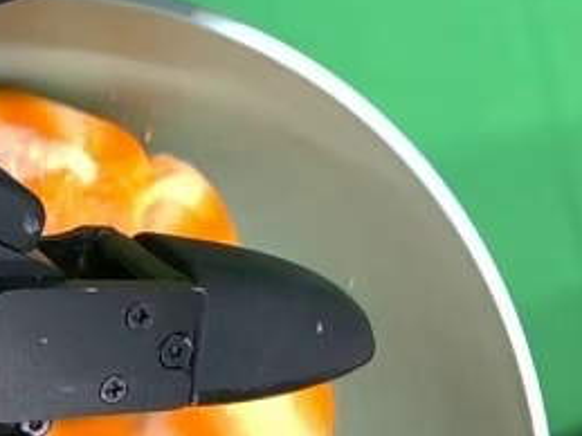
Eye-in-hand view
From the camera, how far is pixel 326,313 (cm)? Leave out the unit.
14.7
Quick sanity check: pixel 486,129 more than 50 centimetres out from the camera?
No.
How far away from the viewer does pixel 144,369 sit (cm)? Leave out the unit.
12.6
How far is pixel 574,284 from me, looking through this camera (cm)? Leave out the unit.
31.3
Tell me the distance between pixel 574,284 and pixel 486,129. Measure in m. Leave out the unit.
0.064
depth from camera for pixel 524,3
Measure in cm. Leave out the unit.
30.3
